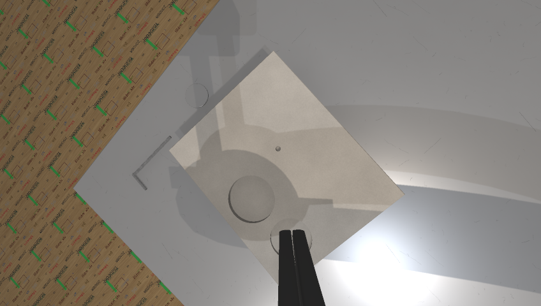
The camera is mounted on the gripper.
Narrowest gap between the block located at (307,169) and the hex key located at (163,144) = 28mm
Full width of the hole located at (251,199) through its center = 38mm
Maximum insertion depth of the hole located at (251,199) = 5mm
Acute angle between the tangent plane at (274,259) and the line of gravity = 90 deg
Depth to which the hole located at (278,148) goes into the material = 4mm
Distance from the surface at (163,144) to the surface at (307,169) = 157mm
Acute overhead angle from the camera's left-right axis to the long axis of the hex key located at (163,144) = 44 deg
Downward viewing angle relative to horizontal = 81 deg
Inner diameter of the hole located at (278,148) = 4mm
